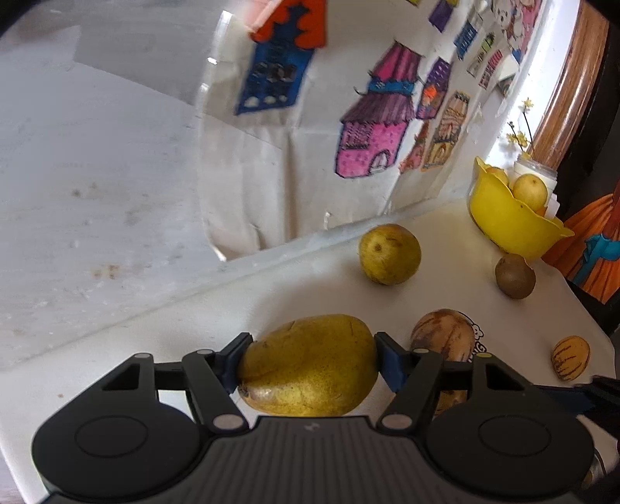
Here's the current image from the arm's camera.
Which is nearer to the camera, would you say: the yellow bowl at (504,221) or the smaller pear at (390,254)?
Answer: the smaller pear
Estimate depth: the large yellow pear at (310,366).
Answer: 10.9cm
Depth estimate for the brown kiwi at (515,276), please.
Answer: 29.0cm
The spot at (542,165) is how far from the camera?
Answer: 33.3cm
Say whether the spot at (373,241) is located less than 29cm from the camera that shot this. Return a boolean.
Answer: true
